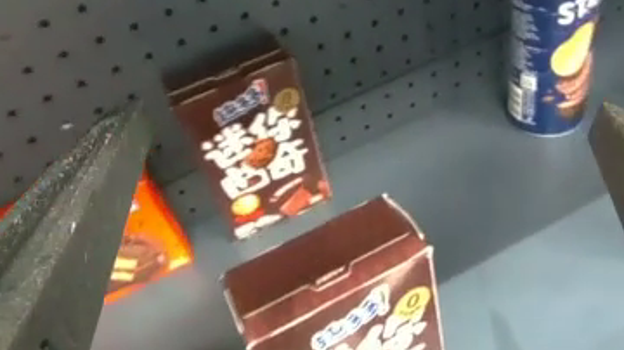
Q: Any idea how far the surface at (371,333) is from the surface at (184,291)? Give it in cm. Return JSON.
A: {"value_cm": 23.5}
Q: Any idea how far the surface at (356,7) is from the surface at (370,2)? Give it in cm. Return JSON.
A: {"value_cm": 1.3}
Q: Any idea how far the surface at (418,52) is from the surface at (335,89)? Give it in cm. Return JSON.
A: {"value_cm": 8.3}
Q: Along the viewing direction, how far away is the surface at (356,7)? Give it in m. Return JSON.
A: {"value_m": 0.446}
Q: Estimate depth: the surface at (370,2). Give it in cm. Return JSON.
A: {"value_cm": 44.9}
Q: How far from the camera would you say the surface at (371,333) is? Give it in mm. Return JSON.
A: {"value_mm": 264}
